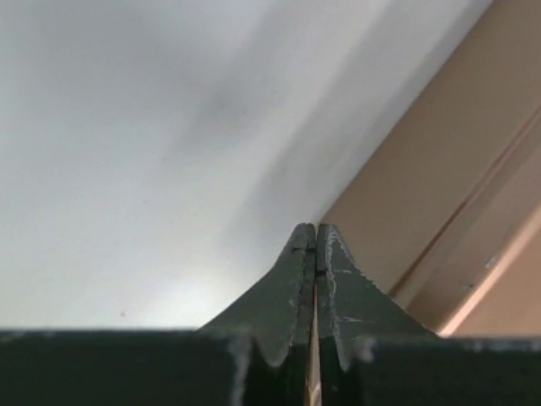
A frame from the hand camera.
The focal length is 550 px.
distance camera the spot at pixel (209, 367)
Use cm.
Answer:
Approximately 3.4 centimetres.
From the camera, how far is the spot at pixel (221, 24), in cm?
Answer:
It's about 16.3 centimetres away.
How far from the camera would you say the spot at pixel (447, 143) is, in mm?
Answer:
Approximately 161 millimetres.
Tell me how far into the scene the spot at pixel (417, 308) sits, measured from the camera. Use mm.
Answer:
Approximately 141 millimetres.
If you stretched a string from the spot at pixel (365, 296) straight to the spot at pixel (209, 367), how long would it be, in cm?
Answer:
Straight line: 6.3 centimetres.
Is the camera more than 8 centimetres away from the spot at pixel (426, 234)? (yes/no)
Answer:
Yes.
